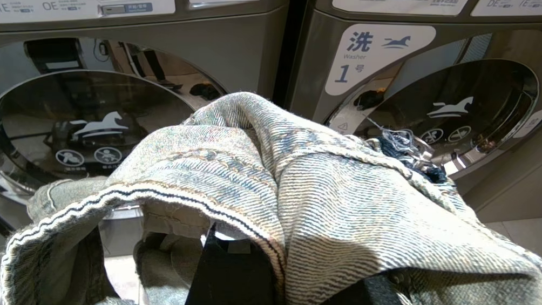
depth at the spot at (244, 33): 0.526 m
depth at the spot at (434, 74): 0.652 m
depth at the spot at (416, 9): 0.520 m
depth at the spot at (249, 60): 0.571 m
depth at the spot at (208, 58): 0.545 m
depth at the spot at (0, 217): 0.847 m
